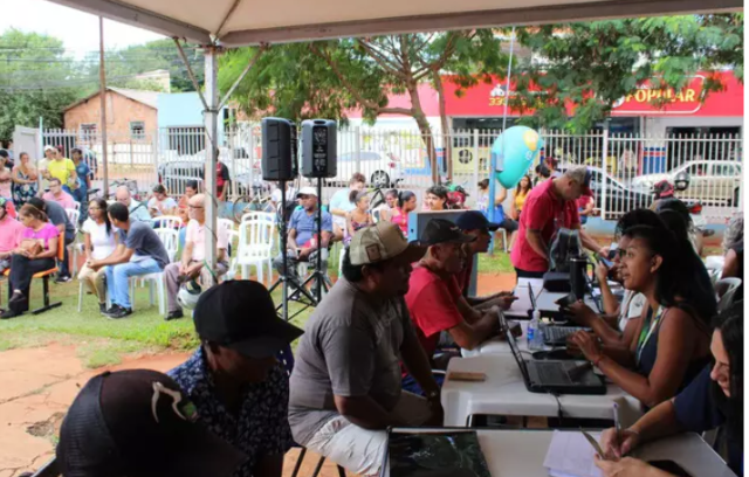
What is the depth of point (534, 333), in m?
3.493
